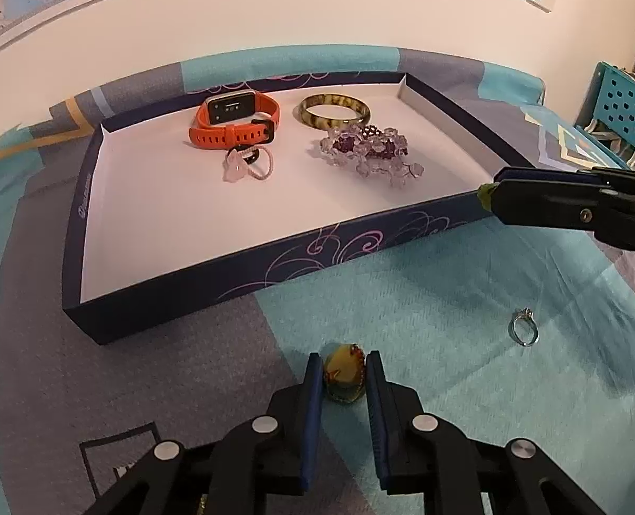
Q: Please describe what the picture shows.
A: Black gripper jaws hold a small amber-coloured item in front of a shallow dark box containing a watch and several pieces of jewellery, while a ring lies on the grey and teal fabric nearby.
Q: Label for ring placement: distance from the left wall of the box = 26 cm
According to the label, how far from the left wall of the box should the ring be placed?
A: 26 cm
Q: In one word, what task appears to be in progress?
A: Tidying
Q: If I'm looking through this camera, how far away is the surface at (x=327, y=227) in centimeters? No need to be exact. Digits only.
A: 14
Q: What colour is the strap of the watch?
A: The strap of the watch is orange.
